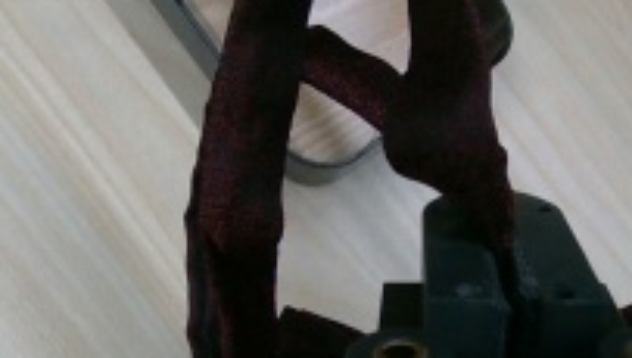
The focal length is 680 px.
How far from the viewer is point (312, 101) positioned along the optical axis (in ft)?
0.82

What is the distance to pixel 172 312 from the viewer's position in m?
0.23

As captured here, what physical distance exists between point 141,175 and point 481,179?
0.17 m

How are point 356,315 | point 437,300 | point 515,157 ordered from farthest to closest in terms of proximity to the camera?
point 515,157, point 356,315, point 437,300

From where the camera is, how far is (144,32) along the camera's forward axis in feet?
0.83

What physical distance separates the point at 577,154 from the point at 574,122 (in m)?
0.01

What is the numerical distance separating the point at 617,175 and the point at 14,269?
225mm

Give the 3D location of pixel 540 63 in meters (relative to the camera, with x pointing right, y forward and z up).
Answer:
(0.095, 0.276, 0.049)

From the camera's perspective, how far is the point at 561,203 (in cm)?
26.2

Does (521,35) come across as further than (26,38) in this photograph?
Yes

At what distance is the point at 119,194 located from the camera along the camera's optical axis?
0.783ft

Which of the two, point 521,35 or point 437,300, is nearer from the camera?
point 437,300

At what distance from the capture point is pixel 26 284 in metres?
0.23

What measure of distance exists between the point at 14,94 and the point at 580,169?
0.688ft

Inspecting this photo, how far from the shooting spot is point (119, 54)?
9.87 inches

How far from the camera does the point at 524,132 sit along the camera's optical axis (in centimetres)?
26.7

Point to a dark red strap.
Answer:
(250, 144)

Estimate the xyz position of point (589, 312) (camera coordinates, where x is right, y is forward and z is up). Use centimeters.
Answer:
(3.2, 7.4, -1.5)
